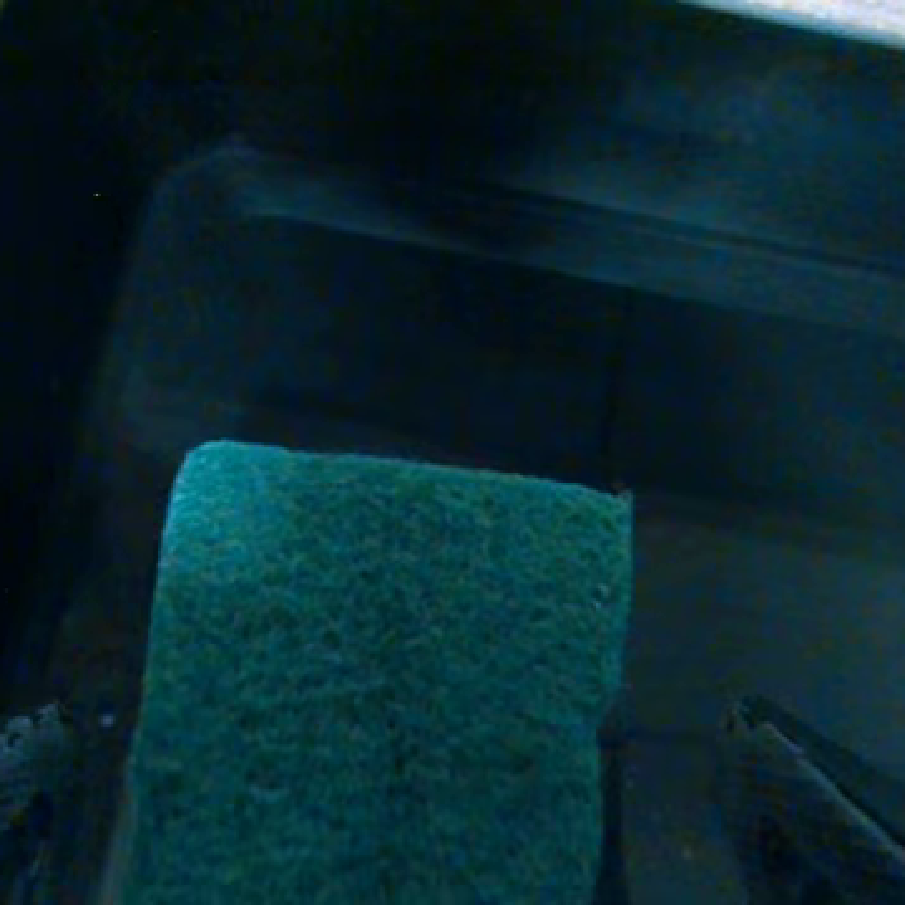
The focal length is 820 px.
Q1. In standard image coordinates, is the x value of the black tray at (788, 300) less than half the image width?
A1. no

Q2. If the black tray at (788, 300) were pushed to the left in the image, would it end up nearer the photo's centre?
A2. yes

